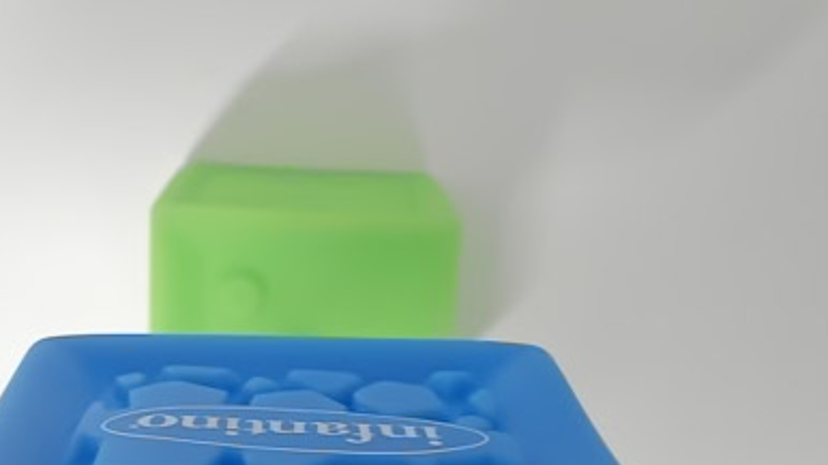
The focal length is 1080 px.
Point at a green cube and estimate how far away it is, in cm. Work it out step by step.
Location: (318, 253)
Endpoints: (152, 246), (458, 255)
Span in pixels = sqrt((458 - 152)**2 + (255 - 246)**2) = 306 px
True span ~ 5.3 cm
Distance = focal length * true span / span in pixels = 1080 * 5.3 / 306 = 18.7 cm
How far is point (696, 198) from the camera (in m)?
0.234
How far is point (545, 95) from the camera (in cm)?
22.8
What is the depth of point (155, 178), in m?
0.234
